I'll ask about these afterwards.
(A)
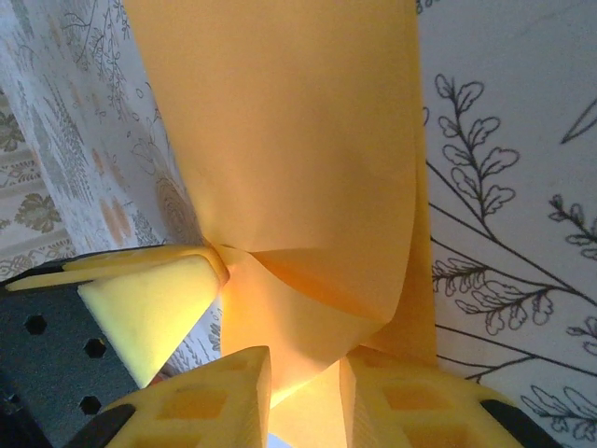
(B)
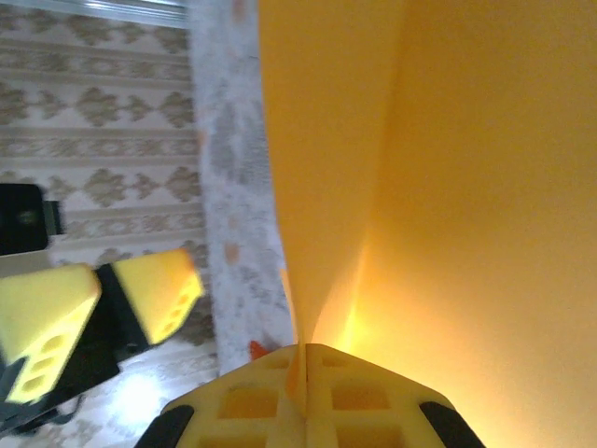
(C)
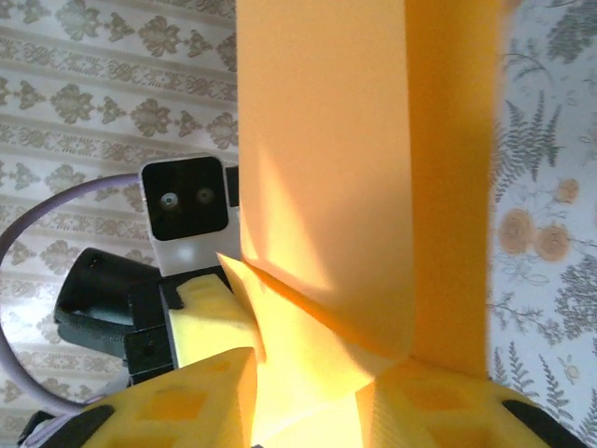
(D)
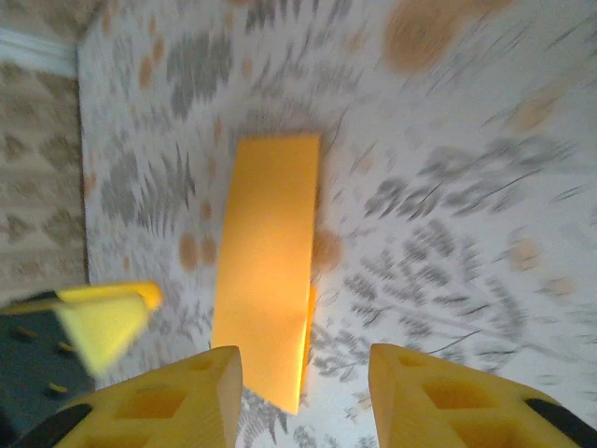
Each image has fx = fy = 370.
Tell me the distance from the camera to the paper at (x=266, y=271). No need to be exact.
around 27cm

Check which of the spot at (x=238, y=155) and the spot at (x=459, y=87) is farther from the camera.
the spot at (x=238, y=155)

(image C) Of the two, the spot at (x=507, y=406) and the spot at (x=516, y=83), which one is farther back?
the spot at (x=516, y=83)

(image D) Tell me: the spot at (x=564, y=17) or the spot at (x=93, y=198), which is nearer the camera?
the spot at (x=564, y=17)

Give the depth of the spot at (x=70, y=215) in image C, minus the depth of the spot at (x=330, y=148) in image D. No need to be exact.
39cm

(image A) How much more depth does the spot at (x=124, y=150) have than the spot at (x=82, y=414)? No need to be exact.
around 8cm

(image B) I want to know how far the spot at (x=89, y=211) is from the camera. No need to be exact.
around 63cm

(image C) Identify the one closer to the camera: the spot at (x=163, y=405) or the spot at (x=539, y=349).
the spot at (x=163, y=405)

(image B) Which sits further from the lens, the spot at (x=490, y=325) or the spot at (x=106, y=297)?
the spot at (x=106, y=297)

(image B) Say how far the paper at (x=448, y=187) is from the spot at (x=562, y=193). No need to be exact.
around 4cm

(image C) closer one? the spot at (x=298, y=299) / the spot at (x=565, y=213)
the spot at (x=298, y=299)

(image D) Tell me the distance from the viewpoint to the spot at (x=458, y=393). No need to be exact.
around 7cm

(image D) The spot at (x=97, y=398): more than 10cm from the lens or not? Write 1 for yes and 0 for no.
0

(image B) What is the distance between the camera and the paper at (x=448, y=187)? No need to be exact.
around 16cm

